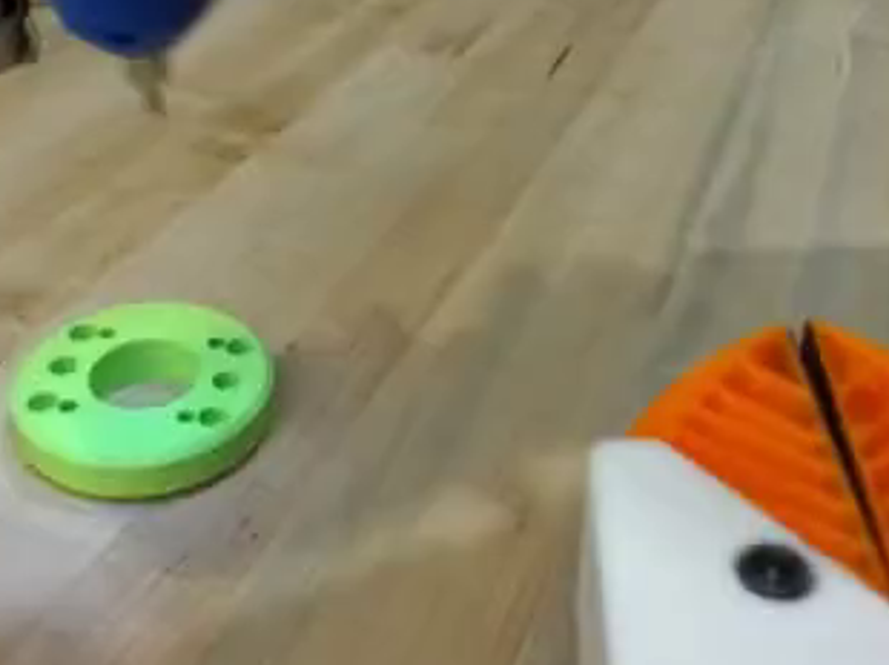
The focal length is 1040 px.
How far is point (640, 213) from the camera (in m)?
0.536
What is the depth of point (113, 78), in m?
0.585
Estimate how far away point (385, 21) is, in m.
0.689
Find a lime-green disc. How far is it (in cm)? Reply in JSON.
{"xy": [144, 385], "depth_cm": 39.2}
